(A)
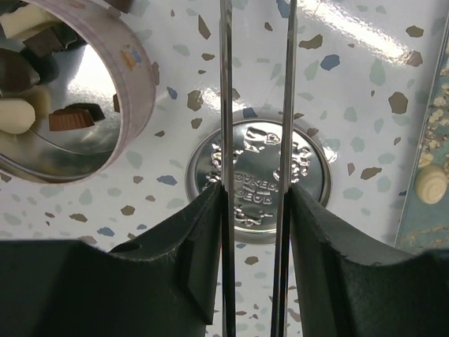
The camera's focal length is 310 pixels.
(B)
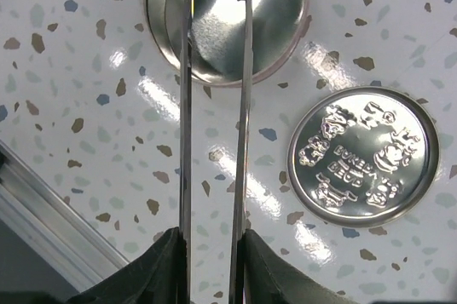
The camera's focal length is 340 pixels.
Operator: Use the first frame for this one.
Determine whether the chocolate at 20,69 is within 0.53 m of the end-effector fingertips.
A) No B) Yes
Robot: B
